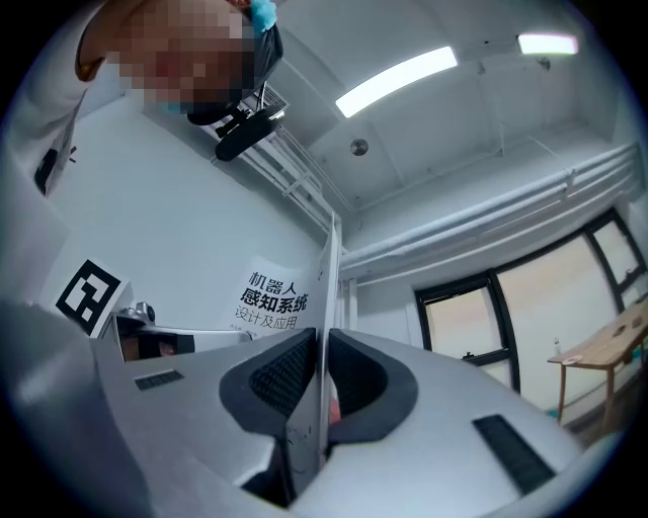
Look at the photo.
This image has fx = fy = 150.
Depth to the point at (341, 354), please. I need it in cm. 8.9cm
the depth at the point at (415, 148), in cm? 111.8cm
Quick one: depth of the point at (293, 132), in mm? 1212mm
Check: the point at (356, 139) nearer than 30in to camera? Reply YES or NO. NO
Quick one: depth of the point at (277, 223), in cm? 116.6cm
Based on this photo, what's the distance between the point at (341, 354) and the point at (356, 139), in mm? 1915mm
